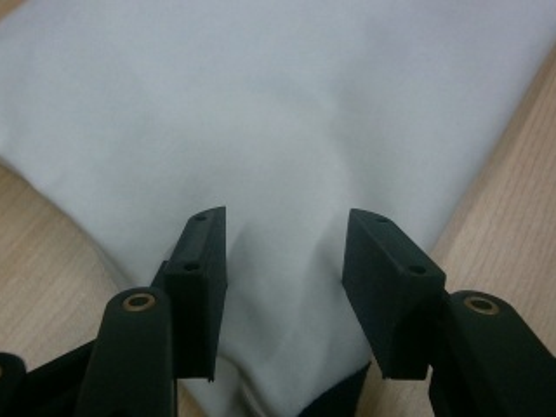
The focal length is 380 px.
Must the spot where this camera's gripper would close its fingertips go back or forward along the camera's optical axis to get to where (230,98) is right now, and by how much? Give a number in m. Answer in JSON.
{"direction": "forward", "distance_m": 0.029}

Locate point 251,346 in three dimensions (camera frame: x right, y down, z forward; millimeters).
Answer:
(-7, 33, 90)

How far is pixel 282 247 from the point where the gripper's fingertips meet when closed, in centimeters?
1.3

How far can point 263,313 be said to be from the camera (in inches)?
3.70

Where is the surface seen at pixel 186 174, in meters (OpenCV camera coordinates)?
(-0.032, -0.012, 0.129)

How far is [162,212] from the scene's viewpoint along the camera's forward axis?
12.3 cm

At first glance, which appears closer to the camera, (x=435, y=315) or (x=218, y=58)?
(x=435, y=315)

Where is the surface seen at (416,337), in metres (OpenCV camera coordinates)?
(0.026, 0.024, 0.072)

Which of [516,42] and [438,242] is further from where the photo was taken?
[516,42]

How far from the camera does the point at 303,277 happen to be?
0.321 feet

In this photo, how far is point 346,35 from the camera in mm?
160

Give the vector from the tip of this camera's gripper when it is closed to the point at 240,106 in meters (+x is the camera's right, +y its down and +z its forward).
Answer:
(-0.015, -0.046, 0.028)

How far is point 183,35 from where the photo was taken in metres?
0.154

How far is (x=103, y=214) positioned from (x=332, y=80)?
99mm

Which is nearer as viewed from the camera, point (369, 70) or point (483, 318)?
point (483, 318)

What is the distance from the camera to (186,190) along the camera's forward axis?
0.124m

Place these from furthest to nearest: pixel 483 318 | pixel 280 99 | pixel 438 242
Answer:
pixel 280 99 > pixel 438 242 > pixel 483 318

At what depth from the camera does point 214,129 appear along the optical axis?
0.449ft

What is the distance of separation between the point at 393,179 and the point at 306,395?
0.065 meters

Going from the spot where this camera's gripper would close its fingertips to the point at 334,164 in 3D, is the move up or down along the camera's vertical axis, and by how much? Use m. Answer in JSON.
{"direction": "up", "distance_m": 0.023}

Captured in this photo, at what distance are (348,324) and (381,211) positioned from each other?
0.111ft

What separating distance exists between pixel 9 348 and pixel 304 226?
9.2cm

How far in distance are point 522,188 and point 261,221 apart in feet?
0.299

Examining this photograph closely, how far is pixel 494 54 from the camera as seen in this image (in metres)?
0.157

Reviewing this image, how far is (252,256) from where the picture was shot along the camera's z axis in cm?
10.0

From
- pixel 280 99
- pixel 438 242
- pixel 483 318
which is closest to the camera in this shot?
pixel 483 318

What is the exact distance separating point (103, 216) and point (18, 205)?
1.21 inches
